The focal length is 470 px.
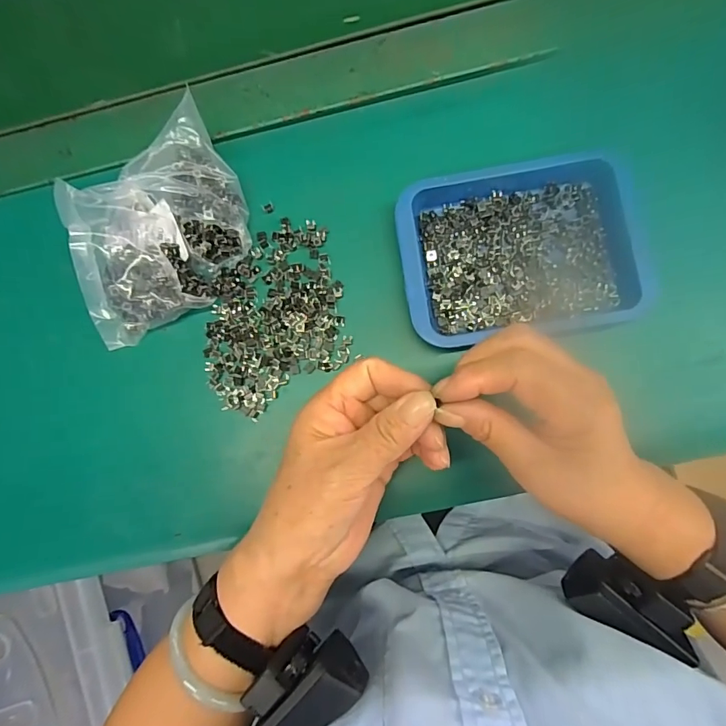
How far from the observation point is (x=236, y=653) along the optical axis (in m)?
0.242

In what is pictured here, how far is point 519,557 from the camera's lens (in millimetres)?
393

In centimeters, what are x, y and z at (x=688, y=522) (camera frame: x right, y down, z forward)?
(16.8, 8.2, 24.0)

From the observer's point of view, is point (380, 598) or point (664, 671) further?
point (380, 598)

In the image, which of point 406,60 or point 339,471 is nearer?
point 339,471

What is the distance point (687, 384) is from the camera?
0.316 meters

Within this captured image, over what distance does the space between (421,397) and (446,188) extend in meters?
0.175

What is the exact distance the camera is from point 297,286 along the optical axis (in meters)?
0.339

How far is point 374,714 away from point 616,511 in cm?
15.2

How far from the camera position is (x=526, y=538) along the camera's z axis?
41.1 centimetres

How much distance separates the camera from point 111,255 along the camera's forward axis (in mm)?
314

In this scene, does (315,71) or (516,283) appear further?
(315,71)

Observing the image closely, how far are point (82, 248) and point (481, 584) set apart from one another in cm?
34.9

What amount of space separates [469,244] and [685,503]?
0.664 ft

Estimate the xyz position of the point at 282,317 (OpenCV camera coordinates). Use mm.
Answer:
(-58, -33, 337)

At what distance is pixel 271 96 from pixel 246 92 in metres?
0.020

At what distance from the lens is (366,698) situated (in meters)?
0.235

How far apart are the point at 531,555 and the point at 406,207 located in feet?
0.987

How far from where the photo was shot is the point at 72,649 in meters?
0.681

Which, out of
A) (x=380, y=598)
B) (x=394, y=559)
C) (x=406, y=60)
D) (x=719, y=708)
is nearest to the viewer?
(x=719, y=708)

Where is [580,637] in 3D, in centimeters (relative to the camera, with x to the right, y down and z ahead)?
(11.8, 14.8, 25.1)

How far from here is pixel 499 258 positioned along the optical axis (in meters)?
0.325

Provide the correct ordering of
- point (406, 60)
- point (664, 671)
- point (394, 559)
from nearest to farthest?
1. point (664, 671)
2. point (406, 60)
3. point (394, 559)
